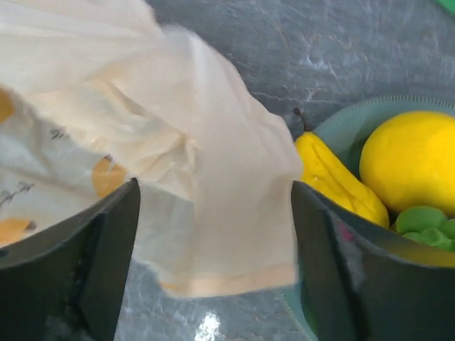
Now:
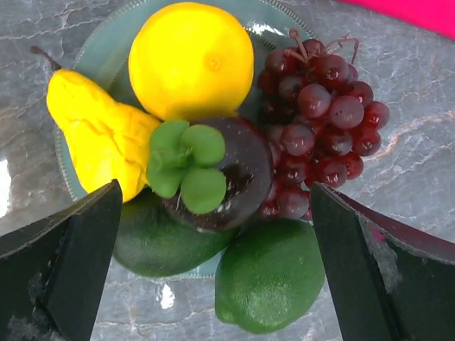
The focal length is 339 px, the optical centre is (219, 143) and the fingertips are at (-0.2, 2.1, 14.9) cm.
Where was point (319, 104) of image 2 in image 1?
out of view
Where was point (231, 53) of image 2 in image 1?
out of view
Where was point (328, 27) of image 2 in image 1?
out of view
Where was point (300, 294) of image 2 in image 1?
out of view
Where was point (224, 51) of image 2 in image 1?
out of view
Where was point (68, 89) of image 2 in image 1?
[316, 150]
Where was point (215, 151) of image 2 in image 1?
out of view
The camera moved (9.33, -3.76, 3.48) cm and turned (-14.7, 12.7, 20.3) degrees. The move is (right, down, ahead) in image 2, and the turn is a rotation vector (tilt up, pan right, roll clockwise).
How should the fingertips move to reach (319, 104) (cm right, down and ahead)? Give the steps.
Same point in image 1: out of view, so can't triangulate
Depth ~ 20.1 cm
Right of the camera = (x - centre x) * depth / focal length = (319 - 219) * 20.1 / 339 = 5.9 cm
Down from the camera = (y - centre y) * depth / focal length = (104 - 143) * 20.1 / 339 = -2.3 cm
From the fingertips = (right, down, depth) - fingertips = (5.9, -2.3, 20.1) - (-0.2, 2.1, 14.9) = (6.1, -4.4, 5.2) cm
If I closed now, would that point be between the fingertips? no
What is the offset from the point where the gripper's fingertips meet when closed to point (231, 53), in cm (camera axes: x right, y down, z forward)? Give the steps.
Same point in image 1: out of view, so can't triangulate
Depth ~ 18.8 cm
Right of the camera = (x - centre x) * depth / focal length = (231 - 219) * 18.8 / 339 = 0.7 cm
Down from the camera = (y - centre y) * depth / focal length = (53 - 143) * 18.8 / 339 = -5.0 cm
From the fingertips = (right, down, depth) - fingertips = (0.7, -5.0, 18.8) - (-0.2, 2.1, 14.9) = (0.9, -7.1, 3.9) cm
If I closed now, would that point be between the fingertips? no
